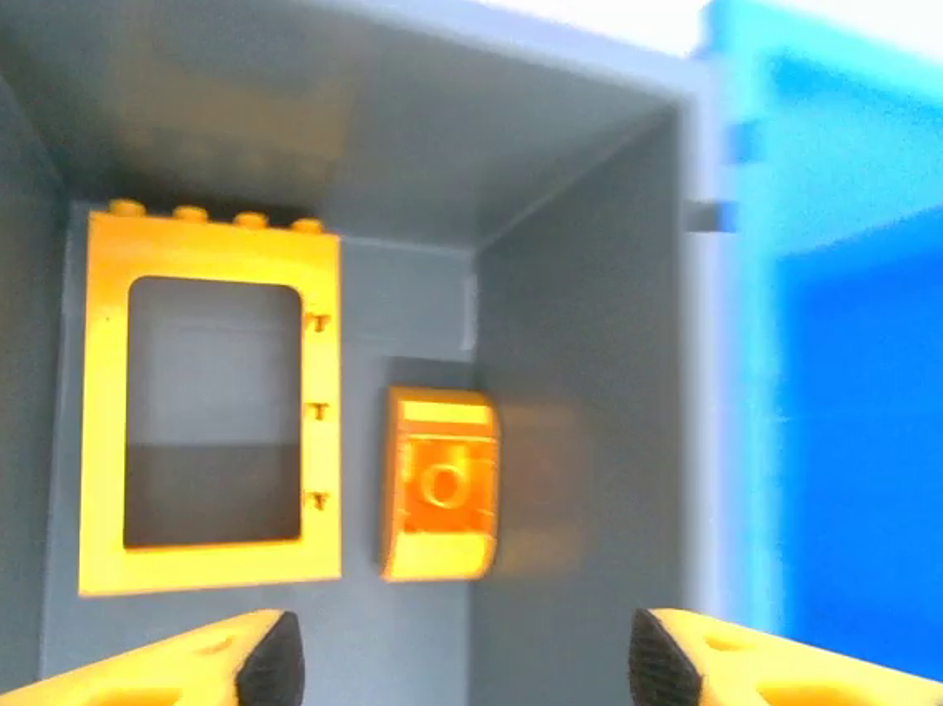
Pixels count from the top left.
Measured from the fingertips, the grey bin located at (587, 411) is 82 mm away.
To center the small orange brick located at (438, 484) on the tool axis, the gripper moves 8 mm to the left and 40 mm down.
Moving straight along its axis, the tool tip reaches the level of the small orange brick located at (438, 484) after 102 mm.
